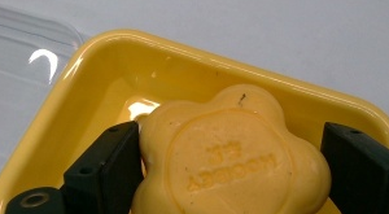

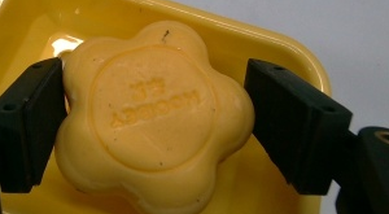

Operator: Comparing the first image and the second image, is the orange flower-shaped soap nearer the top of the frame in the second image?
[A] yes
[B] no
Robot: [A] yes
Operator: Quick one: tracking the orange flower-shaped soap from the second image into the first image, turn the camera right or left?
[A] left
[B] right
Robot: [B] right
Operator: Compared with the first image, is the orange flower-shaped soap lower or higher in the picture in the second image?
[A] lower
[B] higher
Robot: [B] higher
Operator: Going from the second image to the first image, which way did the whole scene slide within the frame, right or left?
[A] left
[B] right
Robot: [B] right
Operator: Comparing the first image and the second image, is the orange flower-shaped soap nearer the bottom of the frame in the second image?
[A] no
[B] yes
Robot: [A] no
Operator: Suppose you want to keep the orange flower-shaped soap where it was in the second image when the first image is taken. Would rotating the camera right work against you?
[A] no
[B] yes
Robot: [A] no
